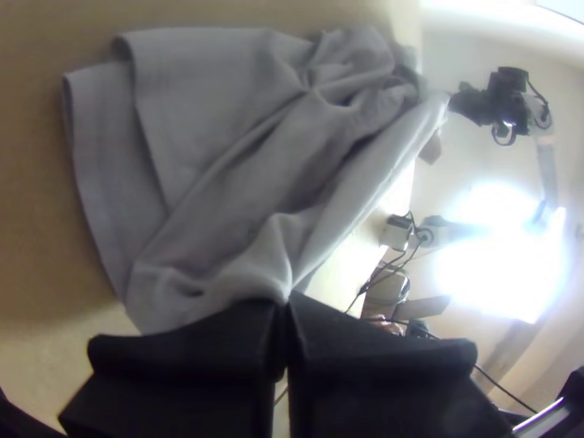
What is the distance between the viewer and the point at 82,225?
106 mm

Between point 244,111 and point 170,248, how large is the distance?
0.094 meters

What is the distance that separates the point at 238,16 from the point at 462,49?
1.697 meters

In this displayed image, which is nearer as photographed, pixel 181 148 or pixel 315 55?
pixel 181 148

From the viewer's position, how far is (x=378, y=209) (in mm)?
542

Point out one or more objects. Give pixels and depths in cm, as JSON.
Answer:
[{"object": "t-shirt", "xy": [236, 186], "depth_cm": 16.8}]

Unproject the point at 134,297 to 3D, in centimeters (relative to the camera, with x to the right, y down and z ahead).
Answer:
(-8.4, 4.2, 12.9)

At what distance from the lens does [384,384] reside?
39mm

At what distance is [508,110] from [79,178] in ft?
2.014

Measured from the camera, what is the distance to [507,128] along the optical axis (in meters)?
0.395

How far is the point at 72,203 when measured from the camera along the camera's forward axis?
3.89 inches

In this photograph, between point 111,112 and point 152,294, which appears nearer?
point 111,112

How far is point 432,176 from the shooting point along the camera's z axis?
1452 millimetres

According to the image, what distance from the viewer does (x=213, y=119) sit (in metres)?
0.151

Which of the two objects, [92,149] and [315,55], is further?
[315,55]

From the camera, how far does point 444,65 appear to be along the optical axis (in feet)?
4.198

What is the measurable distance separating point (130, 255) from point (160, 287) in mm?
24

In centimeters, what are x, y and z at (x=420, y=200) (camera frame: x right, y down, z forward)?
(78.6, -11.4, 158.4)
